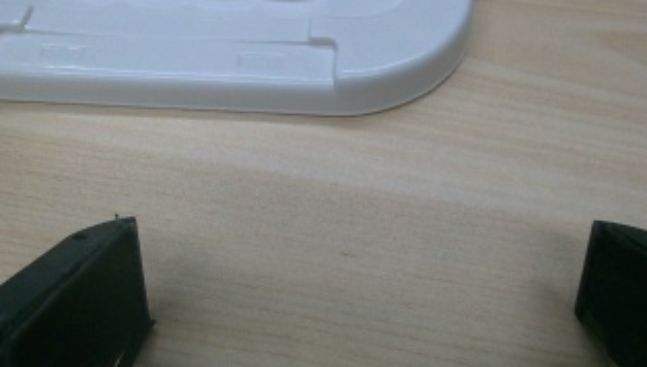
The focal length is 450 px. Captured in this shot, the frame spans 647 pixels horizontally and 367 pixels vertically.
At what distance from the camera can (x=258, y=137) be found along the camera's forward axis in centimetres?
11.9

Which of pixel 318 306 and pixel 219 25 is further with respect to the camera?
pixel 219 25

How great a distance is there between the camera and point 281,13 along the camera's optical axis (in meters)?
0.13

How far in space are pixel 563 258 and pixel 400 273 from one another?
0.04 meters

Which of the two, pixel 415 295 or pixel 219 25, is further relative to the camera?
pixel 219 25

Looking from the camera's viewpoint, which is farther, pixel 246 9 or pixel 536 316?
pixel 246 9

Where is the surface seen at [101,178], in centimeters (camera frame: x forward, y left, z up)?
(11.3, 5.6, 0.1)

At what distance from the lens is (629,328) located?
7.2 cm

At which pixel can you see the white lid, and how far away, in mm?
[184, 27], 130 mm

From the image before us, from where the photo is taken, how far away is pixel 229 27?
131 mm

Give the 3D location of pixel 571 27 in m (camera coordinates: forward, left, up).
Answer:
(0.140, -0.077, 0.048)

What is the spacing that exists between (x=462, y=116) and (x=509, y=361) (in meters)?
0.06

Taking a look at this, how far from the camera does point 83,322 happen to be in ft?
0.21

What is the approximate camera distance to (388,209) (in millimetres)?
109

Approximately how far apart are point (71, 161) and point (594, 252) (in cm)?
12.1

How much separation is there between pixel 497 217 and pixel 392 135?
1.33 inches

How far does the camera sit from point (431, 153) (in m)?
0.12

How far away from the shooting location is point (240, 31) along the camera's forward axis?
12.9 cm
